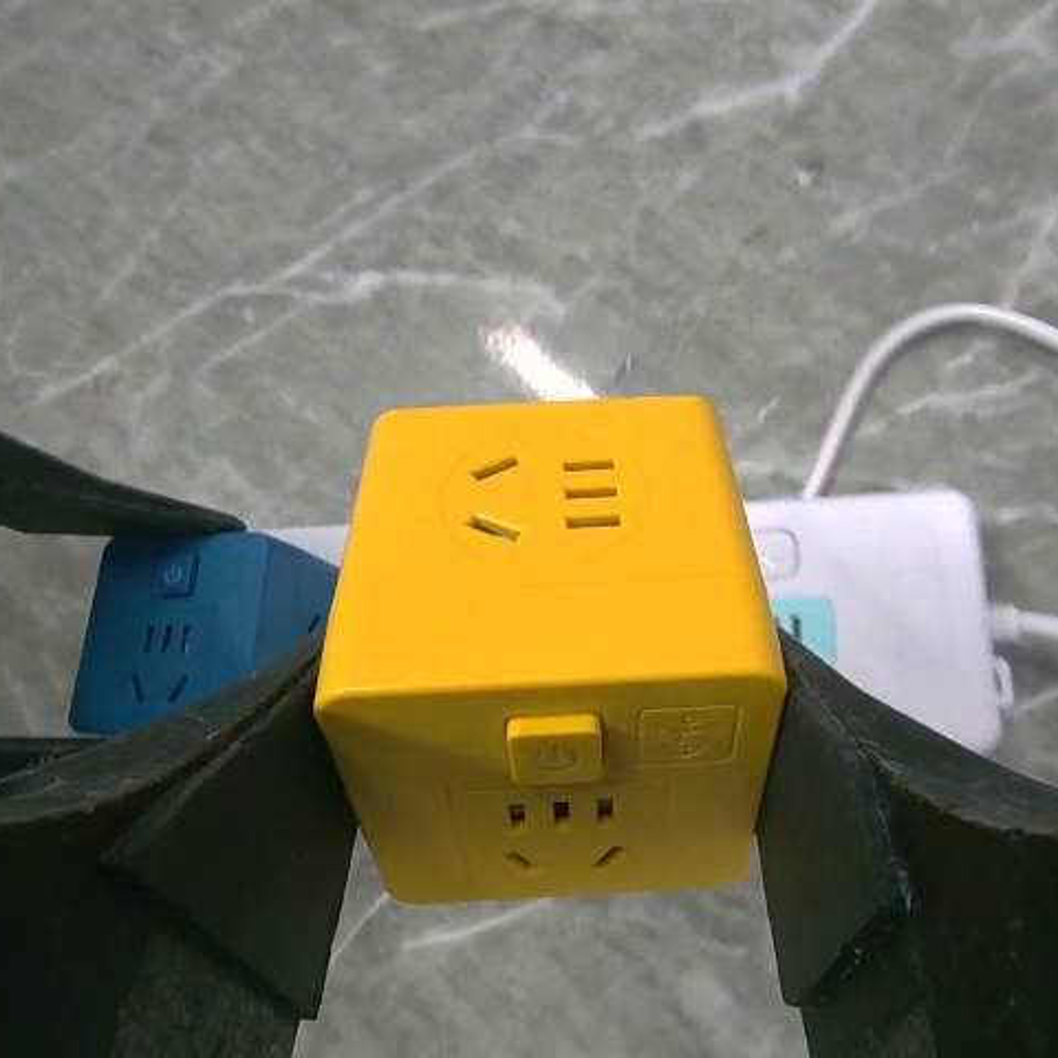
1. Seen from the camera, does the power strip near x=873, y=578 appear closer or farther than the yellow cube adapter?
Farther
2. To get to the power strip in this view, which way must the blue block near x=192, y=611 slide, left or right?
Right
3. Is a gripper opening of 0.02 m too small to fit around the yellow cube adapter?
Yes
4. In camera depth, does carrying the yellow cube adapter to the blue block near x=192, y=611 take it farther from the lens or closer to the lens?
Farther
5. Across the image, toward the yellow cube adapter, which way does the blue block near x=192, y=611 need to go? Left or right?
Right
